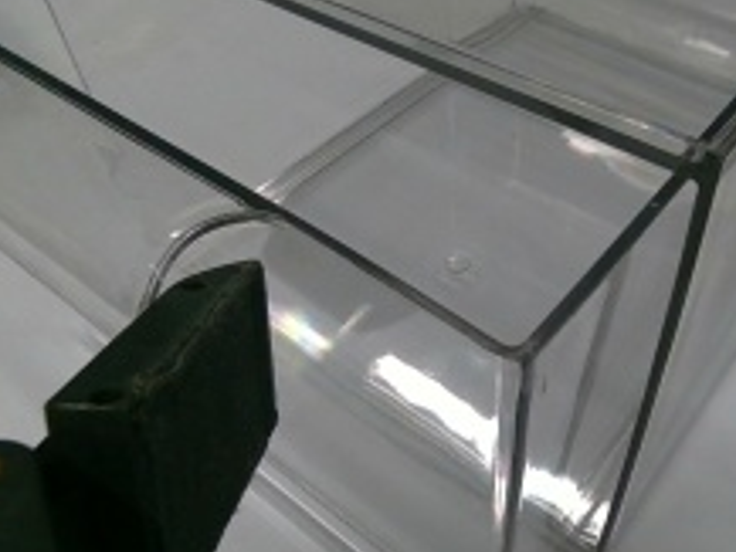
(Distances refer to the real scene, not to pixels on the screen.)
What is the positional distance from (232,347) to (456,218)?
0.521 ft

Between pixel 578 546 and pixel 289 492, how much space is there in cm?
6.7

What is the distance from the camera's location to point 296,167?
25.3cm

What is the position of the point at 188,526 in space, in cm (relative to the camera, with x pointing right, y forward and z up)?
(-1.7, 7.4, -2.4)

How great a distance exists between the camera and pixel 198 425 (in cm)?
7.7

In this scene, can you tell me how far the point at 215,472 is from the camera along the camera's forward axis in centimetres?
8.0

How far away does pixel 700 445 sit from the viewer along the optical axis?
17.1 cm

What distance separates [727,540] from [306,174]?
168 millimetres

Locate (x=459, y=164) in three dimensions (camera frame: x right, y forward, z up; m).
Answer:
(0.032, 0.252, 0.038)

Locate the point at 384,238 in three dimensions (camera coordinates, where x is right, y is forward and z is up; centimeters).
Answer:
(0.6, 23.2, 1.2)

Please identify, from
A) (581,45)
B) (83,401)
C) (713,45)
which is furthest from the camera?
(581,45)

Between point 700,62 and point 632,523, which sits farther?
point 700,62

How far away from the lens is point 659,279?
0.288 feet

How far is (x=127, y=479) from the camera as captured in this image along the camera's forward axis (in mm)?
68

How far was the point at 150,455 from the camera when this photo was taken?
0.223 feet

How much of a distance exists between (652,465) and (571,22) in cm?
20.3

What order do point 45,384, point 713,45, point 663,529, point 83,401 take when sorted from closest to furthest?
1. point 83,401
2. point 663,529
3. point 45,384
4. point 713,45

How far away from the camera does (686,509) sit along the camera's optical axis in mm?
161

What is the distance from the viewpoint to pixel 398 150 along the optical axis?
0.847 ft

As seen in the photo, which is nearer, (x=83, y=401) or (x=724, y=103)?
(x=83, y=401)

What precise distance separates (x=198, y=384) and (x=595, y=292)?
4.4cm

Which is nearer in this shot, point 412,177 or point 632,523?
point 632,523

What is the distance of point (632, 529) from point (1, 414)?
160 mm
